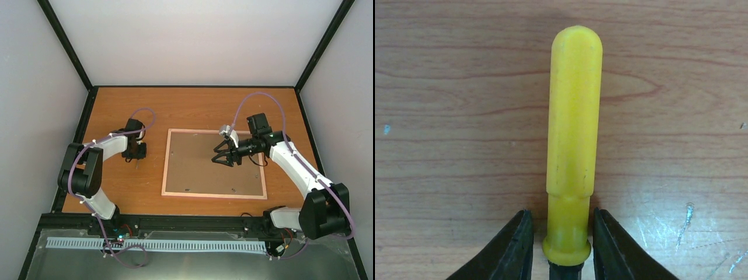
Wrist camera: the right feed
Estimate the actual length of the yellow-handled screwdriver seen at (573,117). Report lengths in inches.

I make the yellow-handled screwdriver seen at (573,117) about 3.2 in.

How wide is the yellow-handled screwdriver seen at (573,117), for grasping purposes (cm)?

Around 1.7 cm across.

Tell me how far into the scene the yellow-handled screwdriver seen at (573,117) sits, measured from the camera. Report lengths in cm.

I'd estimate 7.4 cm.

